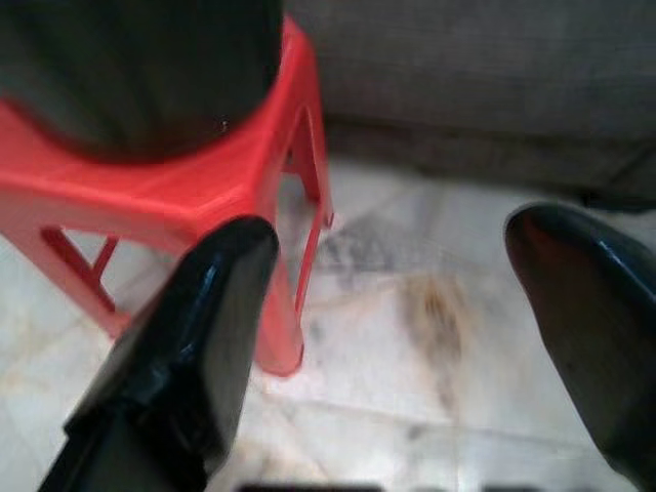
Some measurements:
<question>At what distance from the camera does the surface at (614, 39) appear?</question>
<answer>I'd say 50.1 centimetres.</answer>
<question>Find the distance between the surface at (138, 63) and the camera.</question>
<answer>I'd say 23.3 centimetres.</answer>
<question>Tell me: the surface at (401, 199) or the dark bucket @ (144, 62), which is nearer the camera?</question>
<answer>The dark bucket @ (144, 62) is closest.</answer>
<question>Which object has the greater depth, the surface at (470, 80) or the surface at (42, 175)?</question>
<answer>The more distant is the surface at (470, 80).</answer>
<question>Estimate the true distance between the surface at (614, 39) and the dark bucket @ (144, 62).</question>
<answer>About 54.1 centimetres.</answer>
<question>What depth does the camera see the surface at (379, 65) at?</question>
<answer>It's 55.6 centimetres away.</answer>
<question>What depth does the camera see the surface at (194, 215) at?</question>
<answer>Roughly 32.5 centimetres from the viewpoint.</answer>
<question>How much distance lies between the surface at (401, 199) and the surface at (42, 175), point to point?</question>
<answer>That's roughly 64.8 centimetres.</answer>
